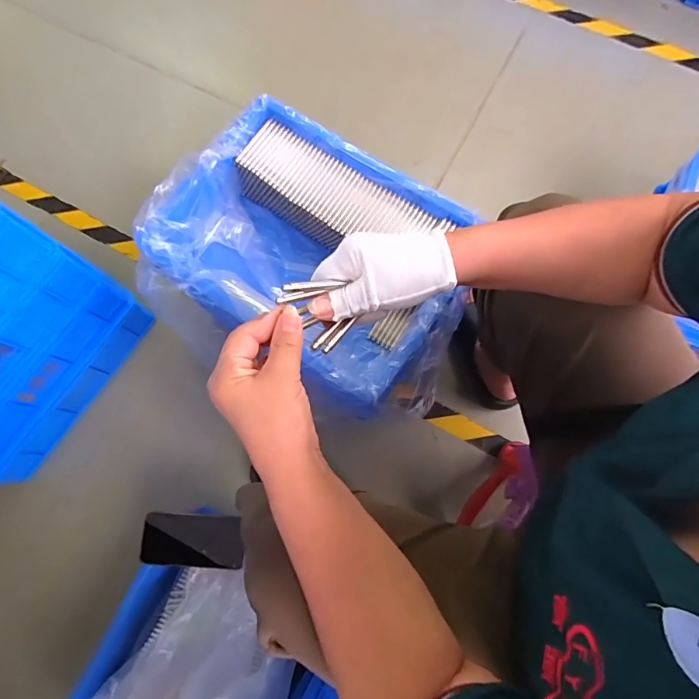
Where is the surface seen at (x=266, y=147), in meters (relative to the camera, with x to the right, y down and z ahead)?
(-0.126, -0.309, 0.663)

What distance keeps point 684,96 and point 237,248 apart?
1.086 m

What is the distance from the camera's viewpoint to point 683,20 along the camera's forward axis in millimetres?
1084

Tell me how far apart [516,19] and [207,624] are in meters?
1.446

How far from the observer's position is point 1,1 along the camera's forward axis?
113.0 centimetres

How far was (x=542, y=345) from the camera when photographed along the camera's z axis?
0.470 metres

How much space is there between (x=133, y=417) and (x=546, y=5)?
53.87 inches

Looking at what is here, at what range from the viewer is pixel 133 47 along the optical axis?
127.0cm

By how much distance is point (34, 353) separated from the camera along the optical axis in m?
0.682

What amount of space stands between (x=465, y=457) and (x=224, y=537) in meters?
0.449

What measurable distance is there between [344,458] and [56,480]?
579mm

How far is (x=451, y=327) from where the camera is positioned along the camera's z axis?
0.598 metres

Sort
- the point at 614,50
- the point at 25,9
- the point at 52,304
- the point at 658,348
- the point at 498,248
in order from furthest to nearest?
the point at 25,9, the point at 614,50, the point at 52,304, the point at 658,348, the point at 498,248

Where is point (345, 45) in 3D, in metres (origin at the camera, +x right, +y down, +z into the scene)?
(-0.012, -0.872, 1.242)

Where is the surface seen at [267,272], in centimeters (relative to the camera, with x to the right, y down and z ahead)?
(-13.2, -12.4, 69.8)

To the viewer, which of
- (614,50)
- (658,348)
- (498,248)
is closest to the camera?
(498,248)

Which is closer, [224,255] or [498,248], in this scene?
[498,248]

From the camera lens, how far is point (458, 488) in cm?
80.5

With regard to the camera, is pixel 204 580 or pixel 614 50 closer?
pixel 204 580

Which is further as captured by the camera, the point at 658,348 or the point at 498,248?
the point at 658,348

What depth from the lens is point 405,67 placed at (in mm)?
1237

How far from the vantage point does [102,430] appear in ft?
2.916

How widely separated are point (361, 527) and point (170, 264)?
44.4 cm
